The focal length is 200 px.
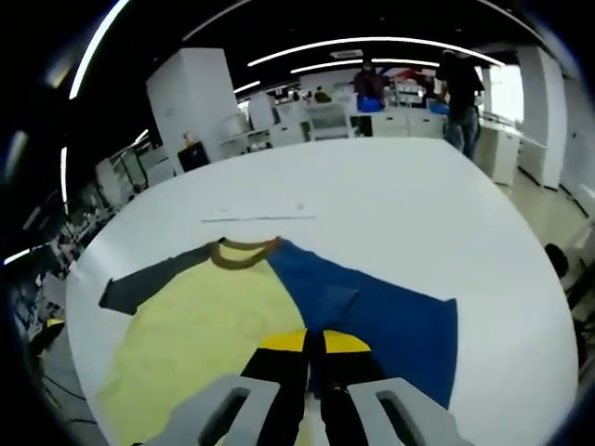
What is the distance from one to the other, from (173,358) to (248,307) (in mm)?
132

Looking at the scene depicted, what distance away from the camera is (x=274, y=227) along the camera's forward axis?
0.35 meters

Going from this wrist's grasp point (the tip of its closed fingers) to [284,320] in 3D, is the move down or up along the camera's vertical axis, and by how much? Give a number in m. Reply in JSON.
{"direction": "down", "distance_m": 0.034}

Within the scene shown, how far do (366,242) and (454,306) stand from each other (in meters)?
0.15

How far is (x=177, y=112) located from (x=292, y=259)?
3093 mm

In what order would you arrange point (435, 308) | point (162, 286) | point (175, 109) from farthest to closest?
point (175, 109) → point (162, 286) → point (435, 308)

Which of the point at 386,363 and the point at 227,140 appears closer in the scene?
the point at 386,363

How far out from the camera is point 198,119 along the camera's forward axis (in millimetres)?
1999

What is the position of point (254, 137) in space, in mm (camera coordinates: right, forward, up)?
(-807, 2549, 1495)

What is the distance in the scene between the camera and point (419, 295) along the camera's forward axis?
0.620 feet

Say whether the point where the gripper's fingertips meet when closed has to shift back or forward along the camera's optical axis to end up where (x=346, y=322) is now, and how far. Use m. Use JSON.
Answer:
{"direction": "forward", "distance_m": 0.057}

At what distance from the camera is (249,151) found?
2772 mm

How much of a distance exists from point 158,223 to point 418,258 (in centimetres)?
73.0

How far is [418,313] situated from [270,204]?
35.4cm

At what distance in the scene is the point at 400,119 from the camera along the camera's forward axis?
161.5cm

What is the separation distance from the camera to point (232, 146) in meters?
2.56

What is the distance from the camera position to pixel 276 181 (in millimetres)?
526

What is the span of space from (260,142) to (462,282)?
2.95m

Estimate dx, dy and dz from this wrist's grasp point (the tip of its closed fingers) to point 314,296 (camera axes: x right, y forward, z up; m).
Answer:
(-0.005, 0.091, -0.012)

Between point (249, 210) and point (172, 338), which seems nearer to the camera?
point (172, 338)

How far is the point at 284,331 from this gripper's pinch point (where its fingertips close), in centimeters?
8.4

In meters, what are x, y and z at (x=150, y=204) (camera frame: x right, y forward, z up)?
(-0.857, 0.797, 0.182)

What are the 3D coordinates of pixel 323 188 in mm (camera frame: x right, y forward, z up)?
(34, 433, 113)

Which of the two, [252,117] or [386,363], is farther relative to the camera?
[252,117]

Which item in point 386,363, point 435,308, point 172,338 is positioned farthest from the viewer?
point 172,338

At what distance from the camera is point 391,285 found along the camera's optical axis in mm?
209

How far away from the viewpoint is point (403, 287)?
20.3 cm
